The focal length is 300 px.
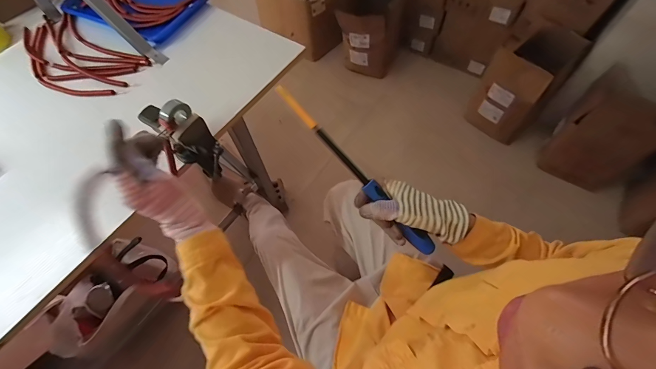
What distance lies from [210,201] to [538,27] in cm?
147.6

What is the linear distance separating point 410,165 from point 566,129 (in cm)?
66.9

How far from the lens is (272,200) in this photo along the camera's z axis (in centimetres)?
113.4

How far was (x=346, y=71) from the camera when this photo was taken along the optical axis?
1624 mm

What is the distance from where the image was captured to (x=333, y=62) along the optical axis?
1.603m

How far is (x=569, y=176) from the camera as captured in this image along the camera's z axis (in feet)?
4.491

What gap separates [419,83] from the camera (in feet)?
5.347

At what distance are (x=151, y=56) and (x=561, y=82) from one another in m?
1.565

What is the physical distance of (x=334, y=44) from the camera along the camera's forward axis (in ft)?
4.946

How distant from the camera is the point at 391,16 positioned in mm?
1322

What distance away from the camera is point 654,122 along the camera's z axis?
123.6cm

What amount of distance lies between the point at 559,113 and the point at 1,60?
194.8 cm

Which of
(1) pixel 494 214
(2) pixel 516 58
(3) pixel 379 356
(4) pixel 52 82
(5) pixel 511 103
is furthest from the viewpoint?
(1) pixel 494 214

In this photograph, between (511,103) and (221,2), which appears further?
(221,2)

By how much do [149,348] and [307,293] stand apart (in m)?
0.796

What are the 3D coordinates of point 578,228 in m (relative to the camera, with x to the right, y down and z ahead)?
(1.160, 0.203, 1.394)

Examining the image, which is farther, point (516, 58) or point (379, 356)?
point (516, 58)

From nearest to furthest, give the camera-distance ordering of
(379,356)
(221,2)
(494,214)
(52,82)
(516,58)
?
(379,356)
(52,82)
(516,58)
(494,214)
(221,2)

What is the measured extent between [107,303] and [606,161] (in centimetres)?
192.5

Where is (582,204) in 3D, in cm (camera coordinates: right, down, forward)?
(116.8, 9.1, 138.2)

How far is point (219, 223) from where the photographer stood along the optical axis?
1.061 metres

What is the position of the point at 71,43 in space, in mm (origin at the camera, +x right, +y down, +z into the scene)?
(-604, -333, 710)

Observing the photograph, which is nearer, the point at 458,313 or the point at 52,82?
the point at 458,313
